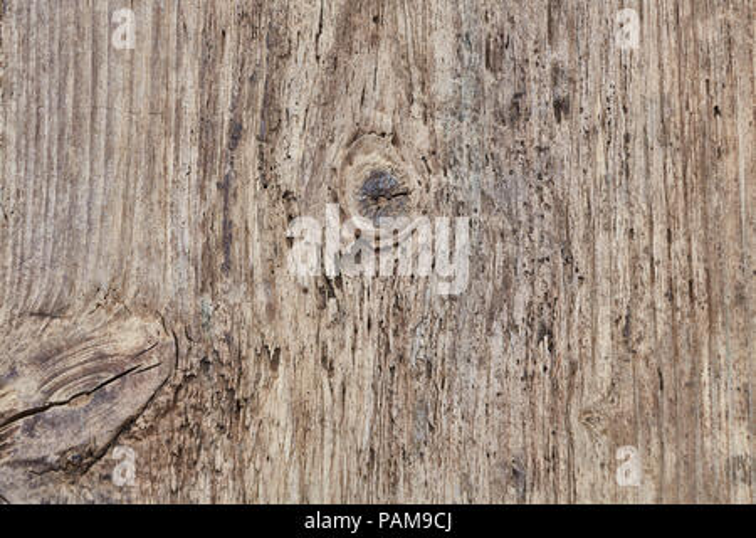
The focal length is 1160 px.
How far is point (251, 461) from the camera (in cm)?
31.0
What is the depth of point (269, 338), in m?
0.311
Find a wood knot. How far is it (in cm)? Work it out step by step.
Location: (380, 187)
Opposite edges: (367, 135), (392, 232)
Span in pixels = sqrt((392 - 367)^2 + (232 - 135)^2) = 100 px
Actual span: about 2.7 cm
Distance from the camera = focal length * actual span / span in pixels = 1160 * 2.7 / 100 = 31.3 cm
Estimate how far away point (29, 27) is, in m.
0.316
